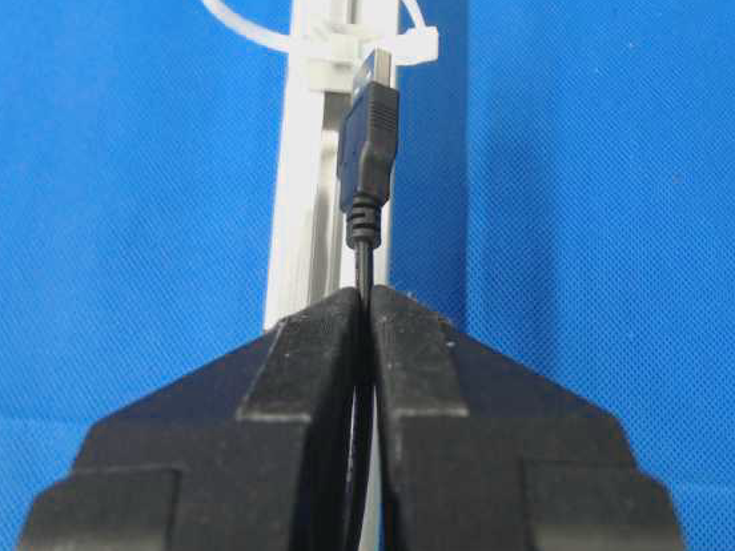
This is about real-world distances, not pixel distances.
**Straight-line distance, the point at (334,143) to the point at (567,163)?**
Approx. 2.8 inches

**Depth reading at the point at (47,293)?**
Approx. 9.2 inches

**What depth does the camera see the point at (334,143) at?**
Approx. 8.8 inches

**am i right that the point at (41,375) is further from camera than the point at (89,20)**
No

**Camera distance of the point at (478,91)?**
Approx. 10.2 inches

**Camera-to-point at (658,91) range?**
Approx. 10.2 inches

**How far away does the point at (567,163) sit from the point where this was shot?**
Approx. 9.9 inches

